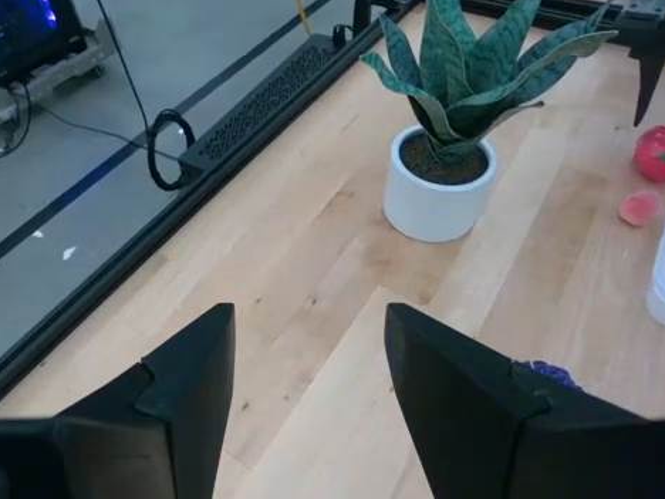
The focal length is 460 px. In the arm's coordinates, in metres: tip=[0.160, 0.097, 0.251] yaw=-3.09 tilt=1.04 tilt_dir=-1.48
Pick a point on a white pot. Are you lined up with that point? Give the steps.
White pot: at (439, 188)
Spot straight below the gripper: below the picture
Offset right in the picture ≈ 0.121 m
Offset up in the picture ≈ 0.238 m
Picture right, in the arm's axes = (cos(yaw), sin(yaw)) = (cos(-3.09), sin(-3.09)) = (-0.999, -0.052)
Picture up, in the arm's axes = (-sin(yaw), cos(yaw)) = (0.052, -0.999)
Move = offset right × picture right + offset up × picture up = 0.121 × (-0.999, -0.052) + 0.238 × (0.052, -0.999) = (-0.109, -0.244) m
Goal = tip + move = (0.160, 0.097) + (-0.109, -0.244) = (0.051, -0.147) m
Distance to move = √((-0.109)² + (-0.244)²) = 0.267 m
Lined up (within 0.02 m)? 0.267 ≥ 0.02, so no
